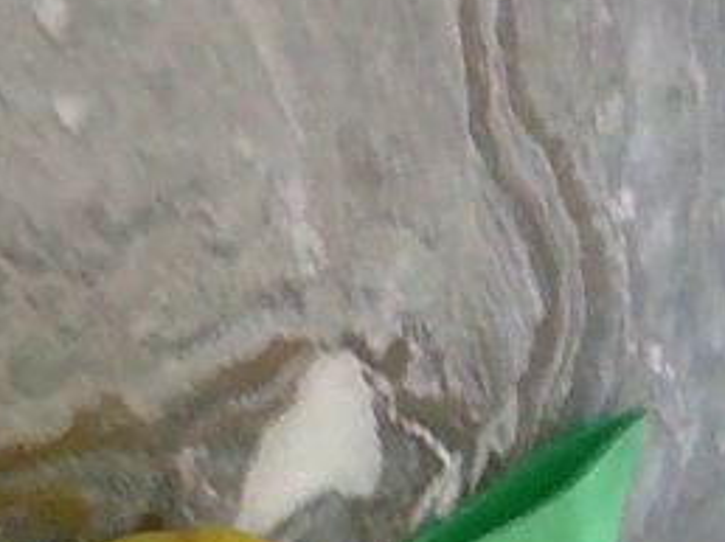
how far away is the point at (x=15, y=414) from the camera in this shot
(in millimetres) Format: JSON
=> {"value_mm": 75}
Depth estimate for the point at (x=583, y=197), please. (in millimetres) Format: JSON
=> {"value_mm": 134}
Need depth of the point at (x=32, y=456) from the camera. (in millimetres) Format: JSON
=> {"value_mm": 77}
